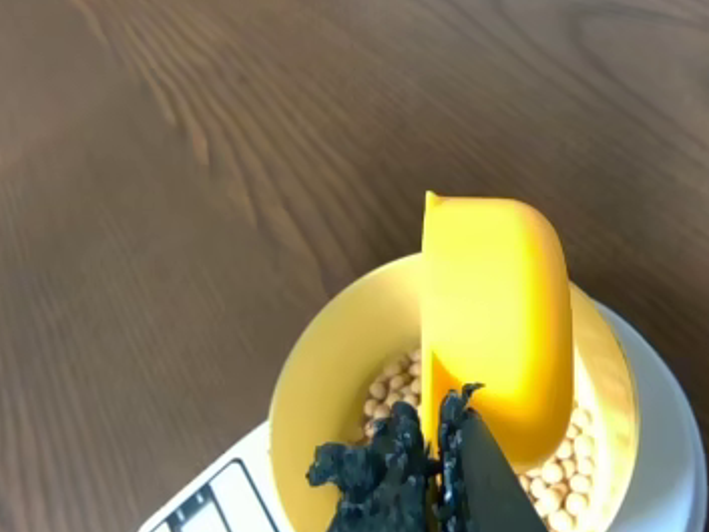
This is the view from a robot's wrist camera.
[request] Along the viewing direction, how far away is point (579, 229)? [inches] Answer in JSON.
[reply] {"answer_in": 12.7}
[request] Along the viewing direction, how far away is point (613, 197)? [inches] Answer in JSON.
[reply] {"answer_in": 12.8}
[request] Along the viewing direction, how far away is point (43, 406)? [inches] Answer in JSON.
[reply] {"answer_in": 14.7}
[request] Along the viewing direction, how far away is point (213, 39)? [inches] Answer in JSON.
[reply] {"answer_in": 20.9}
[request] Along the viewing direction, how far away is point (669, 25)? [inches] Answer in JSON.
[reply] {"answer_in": 15.0}
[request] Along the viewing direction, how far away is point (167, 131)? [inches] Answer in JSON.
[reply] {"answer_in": 18.8}
